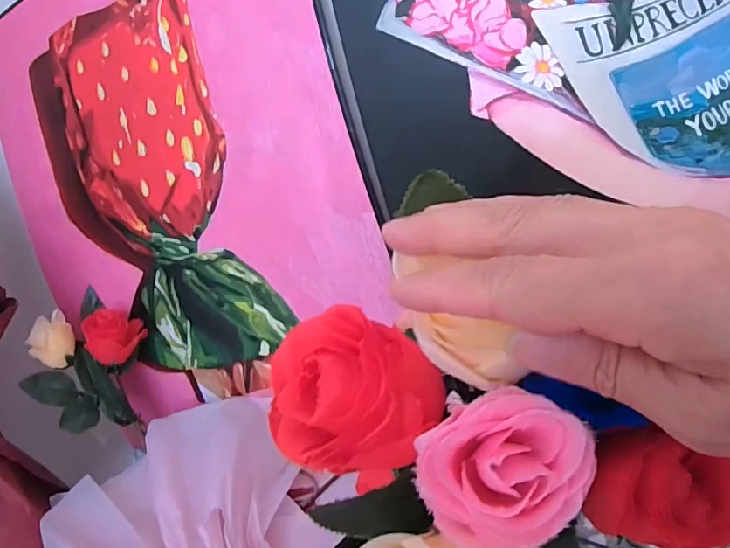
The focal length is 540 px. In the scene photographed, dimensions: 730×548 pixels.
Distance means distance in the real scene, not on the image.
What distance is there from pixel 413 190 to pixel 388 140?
26.7cm

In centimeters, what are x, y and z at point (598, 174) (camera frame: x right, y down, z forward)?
(18.6, -7.9, 39.5)

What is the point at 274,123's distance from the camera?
458 millimetres

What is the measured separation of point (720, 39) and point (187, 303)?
0.558 metres

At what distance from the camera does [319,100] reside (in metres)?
0.440

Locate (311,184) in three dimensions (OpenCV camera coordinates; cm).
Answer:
(-4.8, -7.7, 46.8)

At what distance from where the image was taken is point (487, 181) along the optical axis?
0.435 m

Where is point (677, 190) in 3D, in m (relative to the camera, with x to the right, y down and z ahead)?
(0.251, -0.064, 0.378)

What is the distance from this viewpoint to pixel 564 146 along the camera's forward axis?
39.8 centimetres

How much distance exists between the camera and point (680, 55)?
1.117 ft

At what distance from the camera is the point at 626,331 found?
0.102m

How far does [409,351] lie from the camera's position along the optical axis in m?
0.155

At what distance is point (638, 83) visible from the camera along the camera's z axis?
0.360m

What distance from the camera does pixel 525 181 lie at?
0.423m
